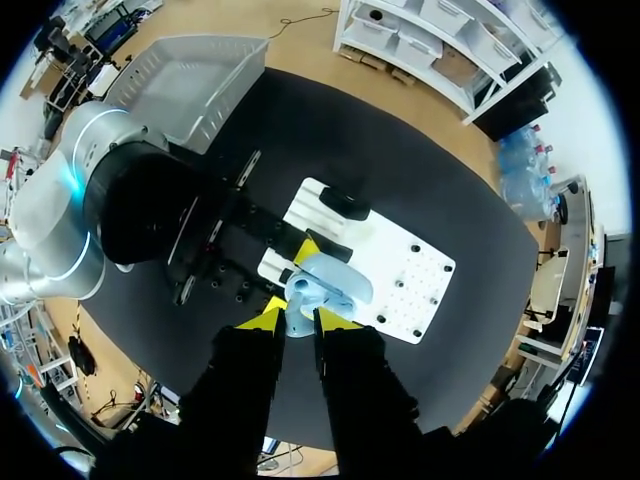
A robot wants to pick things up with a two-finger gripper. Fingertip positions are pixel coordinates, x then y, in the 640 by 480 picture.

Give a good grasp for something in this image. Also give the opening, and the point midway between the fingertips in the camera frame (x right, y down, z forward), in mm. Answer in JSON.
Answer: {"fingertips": [[333, 221], [349, 191]], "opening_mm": 49, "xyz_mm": [48, -37, 292]}

